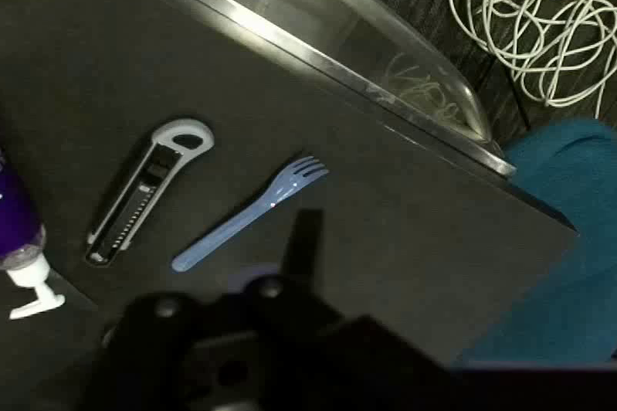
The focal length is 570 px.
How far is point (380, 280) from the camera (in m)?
0.574
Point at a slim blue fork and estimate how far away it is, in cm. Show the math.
Pixel: (305, 170)
Edges: (171, 263), (319, 161)
Span in pixels = sqrt((319 - 171)^2 + (263 - 161)^2) = 180 px
Actual span: about 15.9 cm
Distance = focal length * actual span / span in pixels = 570 * 15.9 / 180 = 50.4 cm
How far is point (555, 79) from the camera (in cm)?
149.9
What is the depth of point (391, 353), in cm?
8.8
